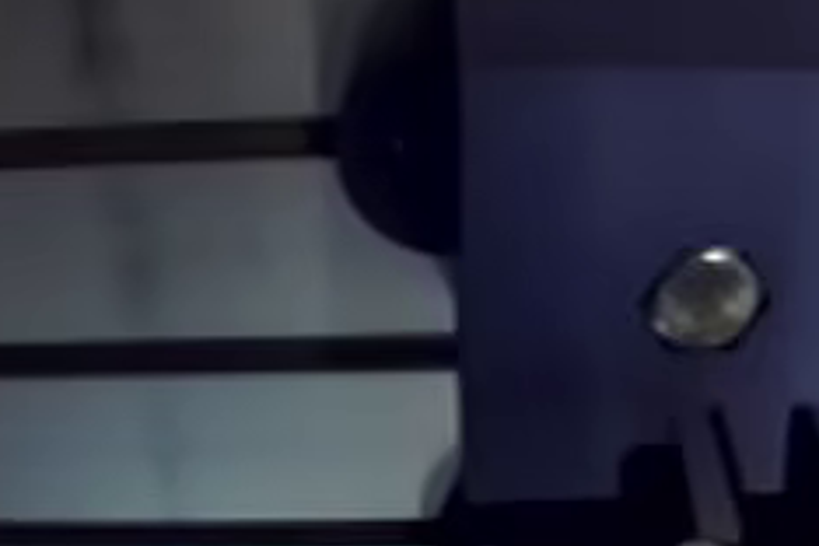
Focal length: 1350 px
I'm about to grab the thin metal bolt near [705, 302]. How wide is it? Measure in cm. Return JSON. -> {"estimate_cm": 1.7}
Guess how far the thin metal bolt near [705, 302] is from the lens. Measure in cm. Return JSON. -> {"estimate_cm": 20.5}
